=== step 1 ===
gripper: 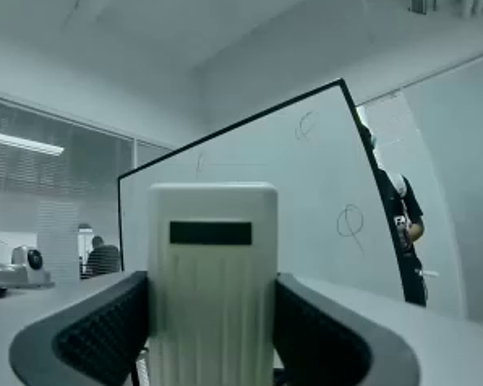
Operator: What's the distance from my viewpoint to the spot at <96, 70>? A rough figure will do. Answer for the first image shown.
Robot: 6 ft
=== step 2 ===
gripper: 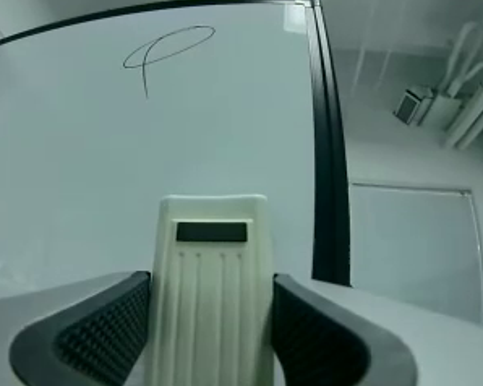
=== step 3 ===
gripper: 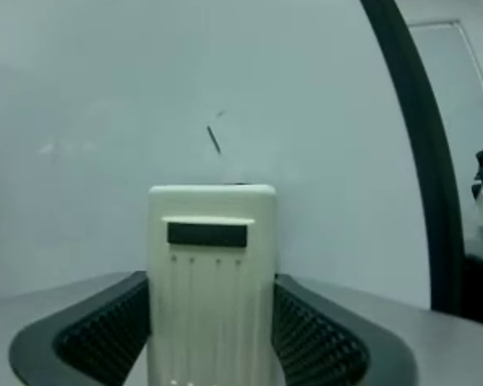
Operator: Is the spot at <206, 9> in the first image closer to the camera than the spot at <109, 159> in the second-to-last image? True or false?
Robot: False
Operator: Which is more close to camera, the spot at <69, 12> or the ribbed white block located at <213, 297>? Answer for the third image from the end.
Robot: The ribbed white block located at <213, 297>
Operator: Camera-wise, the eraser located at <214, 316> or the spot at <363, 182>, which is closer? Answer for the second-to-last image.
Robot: The eraser located at <214, 316>
